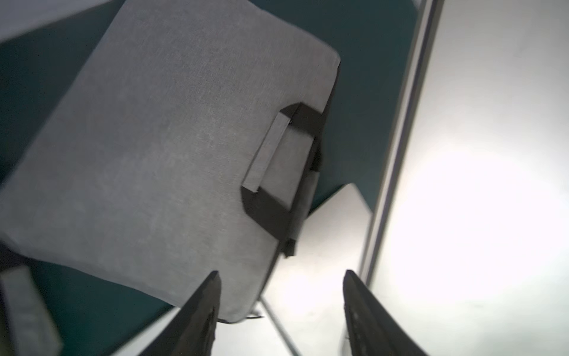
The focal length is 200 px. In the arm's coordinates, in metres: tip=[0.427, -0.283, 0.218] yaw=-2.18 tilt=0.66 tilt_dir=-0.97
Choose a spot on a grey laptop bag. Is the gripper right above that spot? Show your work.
Grey laptop bag: at (169, 154)
Going straight down, the gripper lands at: (247, 234)
Offset right in the image ≈ -0.093 m
Offset up in the image ≈ 0.090 m
Image right, in the arm's axes = (cos(yaw), sin(yaw)) = (cos(-2.18), sin(-2.18)) = (-0.572, -0.820)
Image up, in the arm's axes = (-sin(yaw), cos(yaw)) = (0.820, -0.572)
Move = offset right · image right + offset up · image up = -0.093 · (-0.572, -0.820) + 0.090 · (0.820, -0.572) = (0.127, 0.025) m
New position = tip + move = (0.427, -0.283) + (0.127, 0.025) = (0.554, -0.258) m
Length of the move = √(0.127² + 0.025²) = 0.129 m
Lined up (within 0.02 m)? 0.129 ≥ 0.02, so no
